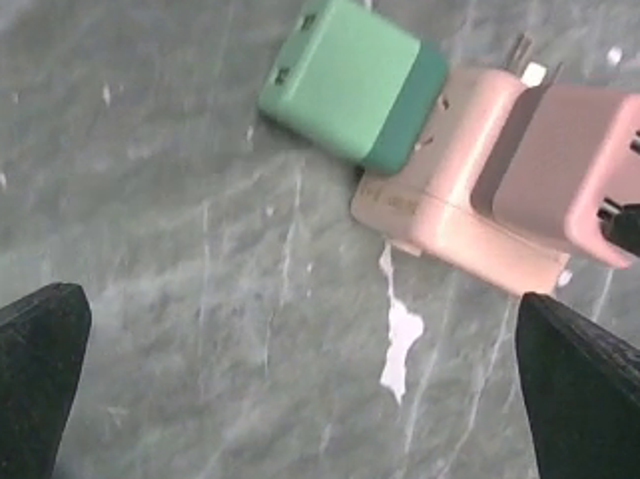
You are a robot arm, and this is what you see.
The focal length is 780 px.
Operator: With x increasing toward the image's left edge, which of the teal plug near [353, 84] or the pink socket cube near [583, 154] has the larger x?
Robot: the teal plug
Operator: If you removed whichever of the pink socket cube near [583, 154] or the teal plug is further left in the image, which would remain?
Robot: the pink socket cube
